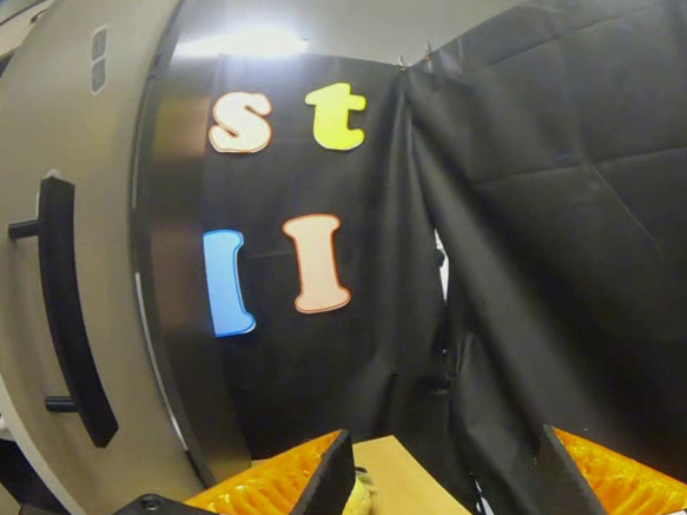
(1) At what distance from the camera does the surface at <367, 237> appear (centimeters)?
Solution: around 116.1 cm
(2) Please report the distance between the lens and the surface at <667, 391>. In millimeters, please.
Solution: around 413 mm
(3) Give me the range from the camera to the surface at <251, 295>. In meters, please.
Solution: around 1.001 m
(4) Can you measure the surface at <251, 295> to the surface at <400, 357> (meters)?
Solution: around 0.496 m
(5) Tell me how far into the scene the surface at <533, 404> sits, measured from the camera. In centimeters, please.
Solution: around 68.9 cm
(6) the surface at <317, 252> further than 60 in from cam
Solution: no
